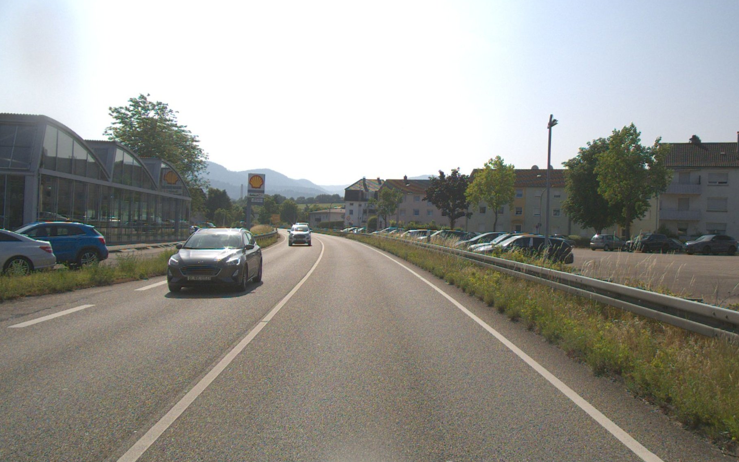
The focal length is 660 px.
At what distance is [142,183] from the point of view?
51.0 metres

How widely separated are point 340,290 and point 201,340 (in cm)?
753

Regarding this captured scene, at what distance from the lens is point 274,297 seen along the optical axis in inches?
583

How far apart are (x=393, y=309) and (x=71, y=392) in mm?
7192

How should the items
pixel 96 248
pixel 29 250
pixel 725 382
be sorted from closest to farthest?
pixel 725 382 → pixel 29 250 → pixel 96 248

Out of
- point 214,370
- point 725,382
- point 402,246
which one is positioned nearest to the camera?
point 725,382

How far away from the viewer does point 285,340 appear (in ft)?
30.3

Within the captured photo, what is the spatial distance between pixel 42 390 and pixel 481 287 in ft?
32.1

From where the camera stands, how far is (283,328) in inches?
404

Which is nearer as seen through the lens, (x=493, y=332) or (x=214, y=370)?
(x=214, y=370)

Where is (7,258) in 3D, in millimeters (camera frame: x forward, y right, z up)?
(17826, -9691, -699)

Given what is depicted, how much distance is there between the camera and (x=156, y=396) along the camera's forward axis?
6.13 meters

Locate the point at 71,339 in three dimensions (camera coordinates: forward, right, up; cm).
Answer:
(942, -421, -146)

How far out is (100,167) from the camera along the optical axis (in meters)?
43.0

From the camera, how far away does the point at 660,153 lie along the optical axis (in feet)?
209

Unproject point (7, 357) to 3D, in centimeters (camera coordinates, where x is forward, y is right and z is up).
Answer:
(812, -439, -147)

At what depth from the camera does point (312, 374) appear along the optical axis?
7.05 m

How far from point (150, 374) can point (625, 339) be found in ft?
17.3

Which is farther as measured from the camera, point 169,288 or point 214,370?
point 169,288

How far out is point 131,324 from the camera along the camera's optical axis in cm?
1091

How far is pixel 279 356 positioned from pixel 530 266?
6.54 meters

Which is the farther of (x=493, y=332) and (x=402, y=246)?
(x=402, y=246)

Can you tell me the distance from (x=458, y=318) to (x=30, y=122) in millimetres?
31889
